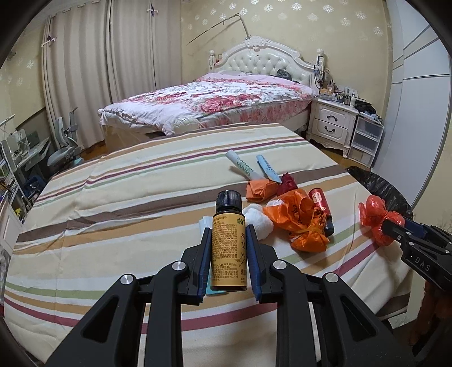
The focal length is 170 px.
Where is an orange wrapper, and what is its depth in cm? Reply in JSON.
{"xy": [292, 212], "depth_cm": 19.0}
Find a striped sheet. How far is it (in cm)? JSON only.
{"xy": [127, 211], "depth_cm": 23.5}
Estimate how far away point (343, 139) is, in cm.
151.1
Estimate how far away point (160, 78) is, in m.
2.417
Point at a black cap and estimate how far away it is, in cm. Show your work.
Position in the image: (228, 199)
Edge pixels: (216, 201), (241, 201)
Size in the image = 241 − 216 = 25 px
True size ≈ 1.8 cm
Distance from the camera = focal length × true size ÷ size in the image = 170 × 1.8 ÷ 25 = 12.2 cm
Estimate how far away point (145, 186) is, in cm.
28.0
